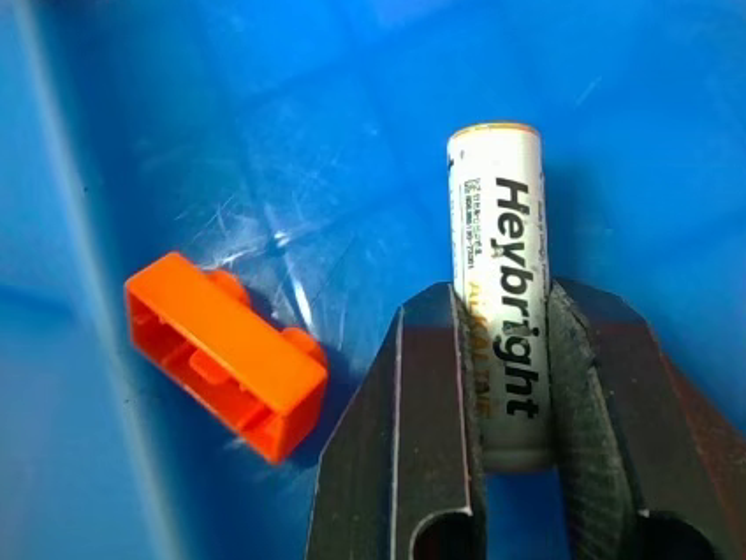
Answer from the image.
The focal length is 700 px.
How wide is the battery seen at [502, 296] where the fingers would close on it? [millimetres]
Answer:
About 12 mm
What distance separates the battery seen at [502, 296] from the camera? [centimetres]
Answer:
About 9.3 cm
